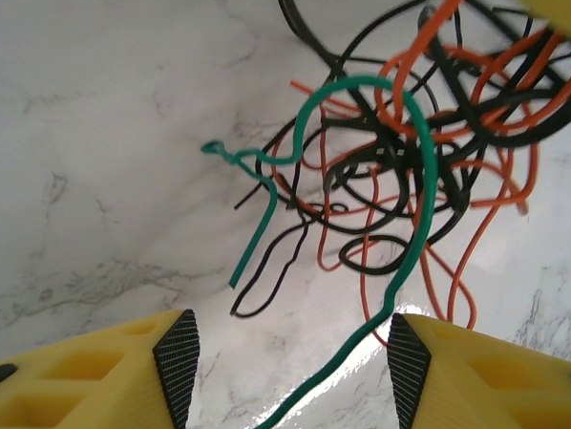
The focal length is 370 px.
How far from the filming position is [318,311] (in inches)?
7.18

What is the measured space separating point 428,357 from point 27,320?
0.153 meters

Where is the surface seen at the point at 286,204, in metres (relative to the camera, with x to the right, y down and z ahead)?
(0.001, -0.005, 0.185)

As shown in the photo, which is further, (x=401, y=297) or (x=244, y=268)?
(x=401, y=297)

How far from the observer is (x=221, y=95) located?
0.603 feet

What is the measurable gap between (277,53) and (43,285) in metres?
0.154

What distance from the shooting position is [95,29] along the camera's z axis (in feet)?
0.563

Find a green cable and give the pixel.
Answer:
(327, 369)

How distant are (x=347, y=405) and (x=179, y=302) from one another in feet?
0.313

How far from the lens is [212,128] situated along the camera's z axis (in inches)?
7.09

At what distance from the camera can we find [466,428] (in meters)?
0.055

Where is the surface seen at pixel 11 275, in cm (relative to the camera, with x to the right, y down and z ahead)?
(-11.0, 2.5, 14.9)

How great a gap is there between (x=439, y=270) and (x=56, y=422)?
189mm

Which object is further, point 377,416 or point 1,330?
point 377,416

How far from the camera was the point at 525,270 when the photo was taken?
0.222m

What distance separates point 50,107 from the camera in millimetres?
162

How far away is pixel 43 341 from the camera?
0.149 m
